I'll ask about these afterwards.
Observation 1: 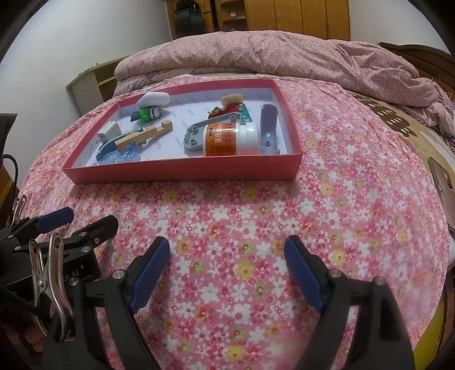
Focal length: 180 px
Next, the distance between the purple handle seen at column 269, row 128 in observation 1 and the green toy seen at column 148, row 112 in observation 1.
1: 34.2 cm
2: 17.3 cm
2
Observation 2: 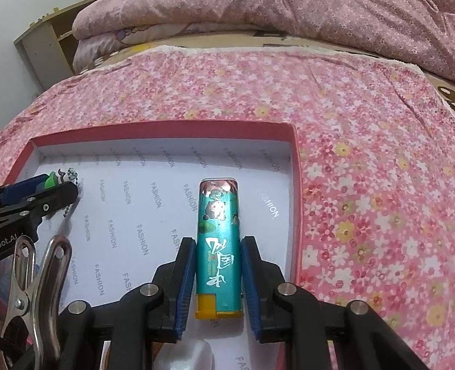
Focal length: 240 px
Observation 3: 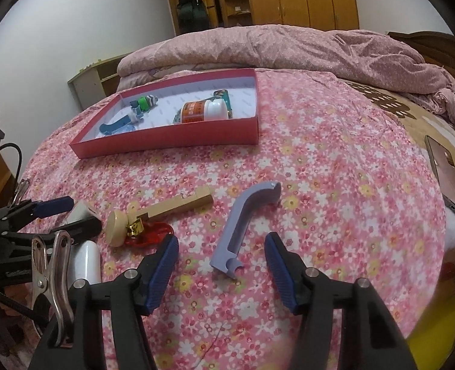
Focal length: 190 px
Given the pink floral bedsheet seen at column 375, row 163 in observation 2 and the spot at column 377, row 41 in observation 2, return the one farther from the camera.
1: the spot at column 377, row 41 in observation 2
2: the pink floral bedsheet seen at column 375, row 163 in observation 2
1
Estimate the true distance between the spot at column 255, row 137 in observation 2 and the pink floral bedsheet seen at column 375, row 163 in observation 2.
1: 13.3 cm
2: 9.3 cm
2
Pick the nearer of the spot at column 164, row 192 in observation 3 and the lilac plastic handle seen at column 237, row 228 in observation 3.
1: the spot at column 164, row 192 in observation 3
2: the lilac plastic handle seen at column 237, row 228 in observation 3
2
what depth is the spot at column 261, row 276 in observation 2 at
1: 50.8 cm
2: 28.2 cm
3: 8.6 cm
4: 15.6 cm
3
